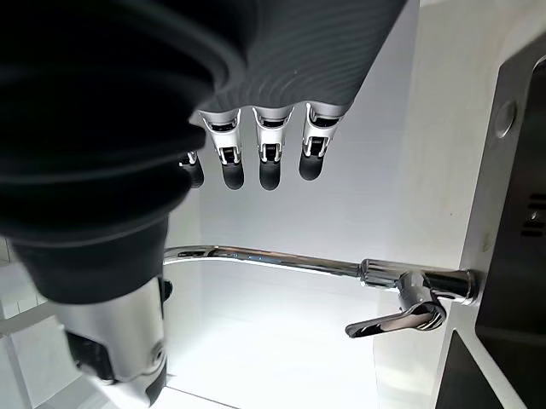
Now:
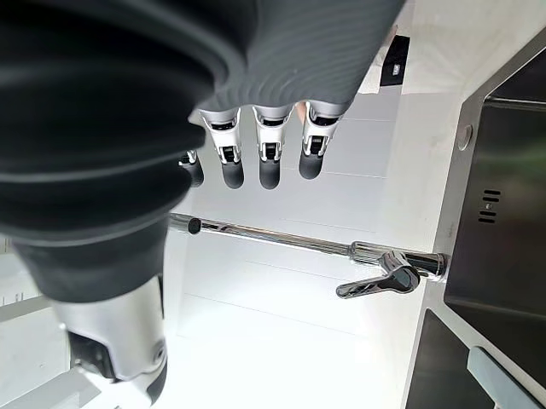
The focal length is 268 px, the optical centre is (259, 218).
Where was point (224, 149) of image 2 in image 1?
on the gripper
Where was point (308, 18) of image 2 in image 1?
moved
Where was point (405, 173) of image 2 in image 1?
[431, 146]
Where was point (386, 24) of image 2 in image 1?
on the gripper
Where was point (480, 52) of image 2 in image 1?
out of view
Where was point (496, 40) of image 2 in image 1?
out of view
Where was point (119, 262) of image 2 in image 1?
on the gripper
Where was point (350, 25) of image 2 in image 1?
on the gripper
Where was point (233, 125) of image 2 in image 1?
on the gripper
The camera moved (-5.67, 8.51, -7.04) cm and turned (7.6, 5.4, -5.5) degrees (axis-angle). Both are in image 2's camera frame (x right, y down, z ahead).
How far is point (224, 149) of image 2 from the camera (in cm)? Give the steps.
Match in image 1: it moves with the camera, so can't triangulate
Depth by eye ≈ 16.3 cm
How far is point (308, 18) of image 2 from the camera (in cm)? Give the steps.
Match in image 1: it moved, so can't triangulate
Depth by eye ≈ 6.3 cm
